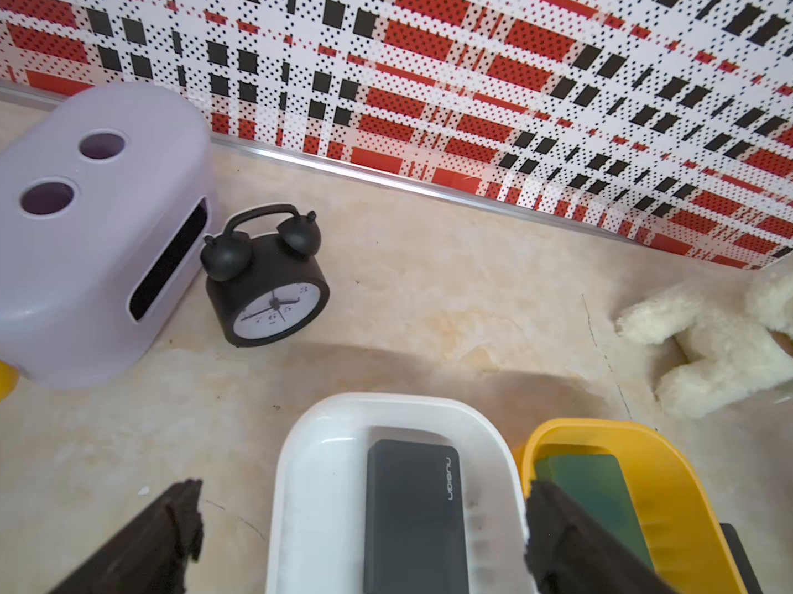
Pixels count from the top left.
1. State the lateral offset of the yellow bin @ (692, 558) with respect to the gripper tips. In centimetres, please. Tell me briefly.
25.6 centimeters to the right, more or less.
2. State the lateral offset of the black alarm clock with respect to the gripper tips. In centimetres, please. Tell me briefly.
6.3 centimeters to the left, more or less.
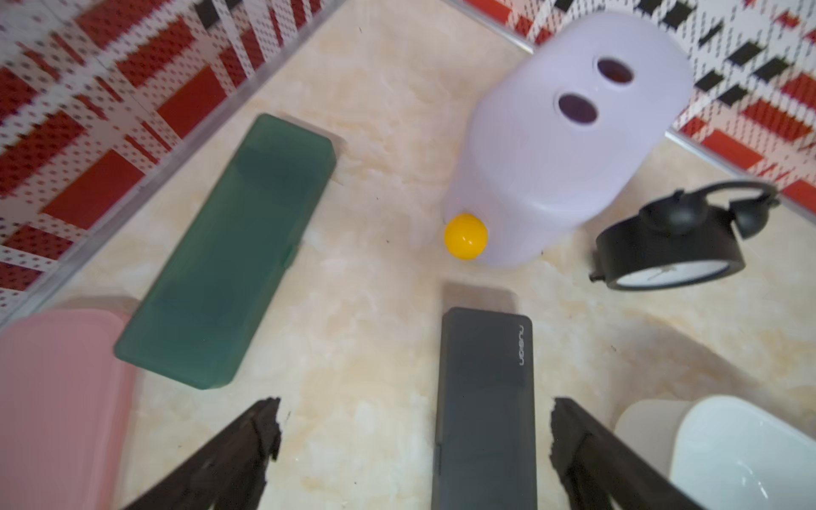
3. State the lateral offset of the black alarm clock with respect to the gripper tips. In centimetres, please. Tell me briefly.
18.6 centimeters to the right, more or less.
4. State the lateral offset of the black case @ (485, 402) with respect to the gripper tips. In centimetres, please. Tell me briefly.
5.3 centimeters to the right, more or less.
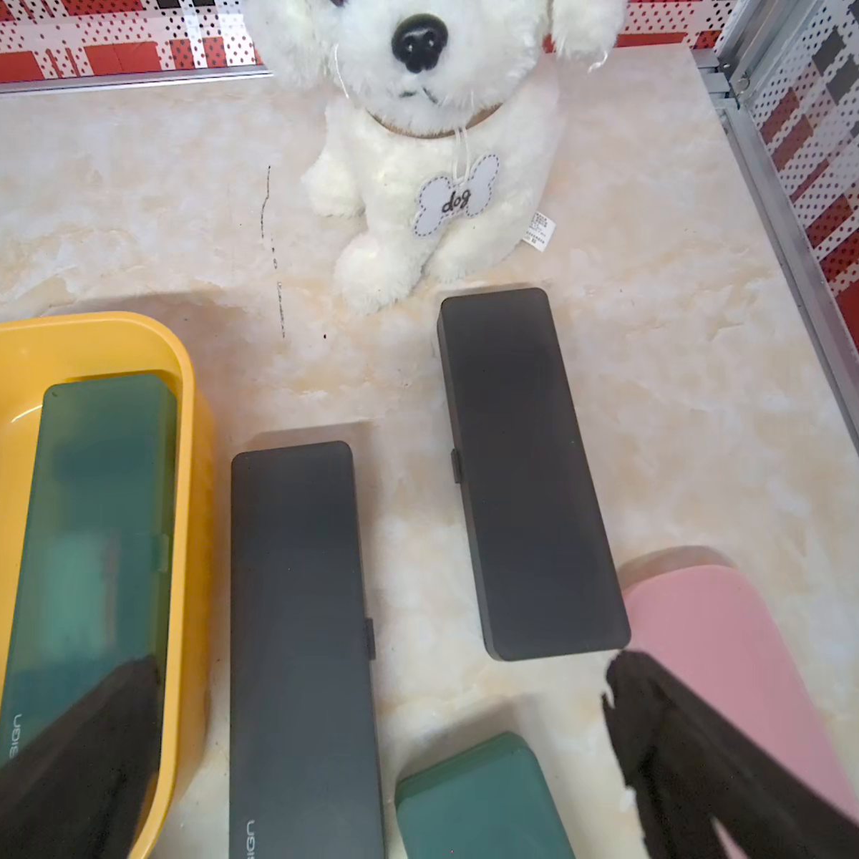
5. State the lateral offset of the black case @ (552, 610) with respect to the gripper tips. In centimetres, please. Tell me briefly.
8.5 centimeters to the right, more or less.
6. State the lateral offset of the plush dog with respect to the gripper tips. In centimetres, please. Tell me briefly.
2.5 centimeters to the right, more or less.
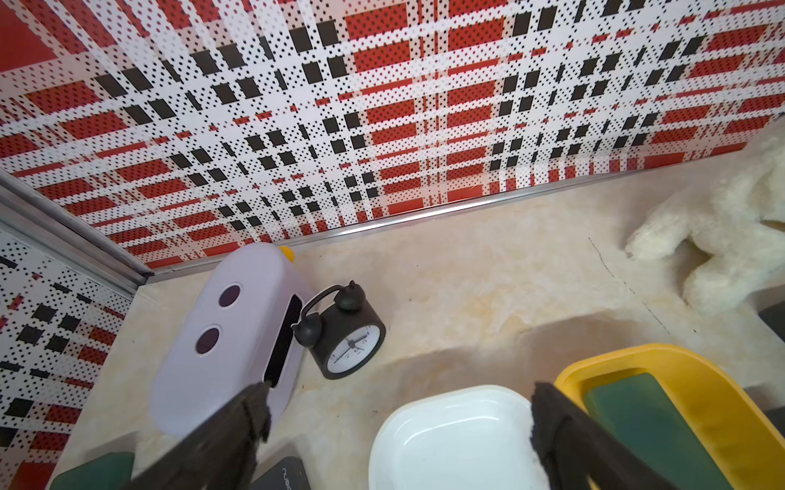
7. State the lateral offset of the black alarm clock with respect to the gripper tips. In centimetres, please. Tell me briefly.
5.9 centimeters to the left, more or less.
